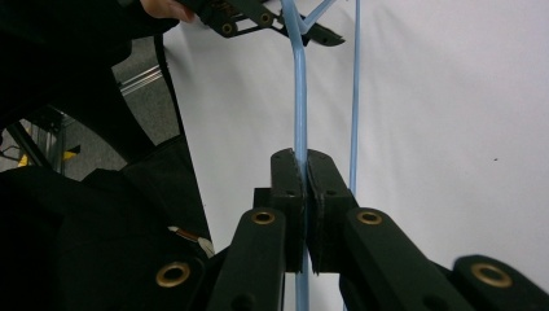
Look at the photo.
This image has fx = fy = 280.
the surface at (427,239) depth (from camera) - 18.8 cm.
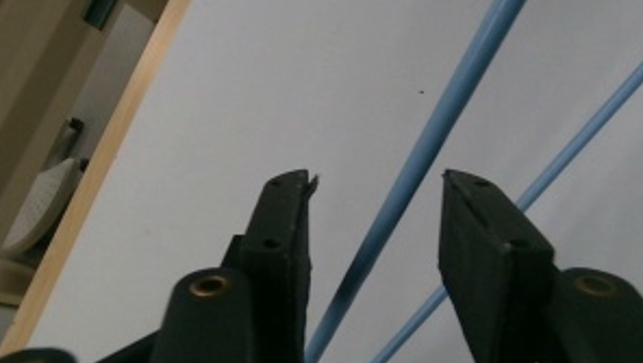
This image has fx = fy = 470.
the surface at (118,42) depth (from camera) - 211.2 cm.
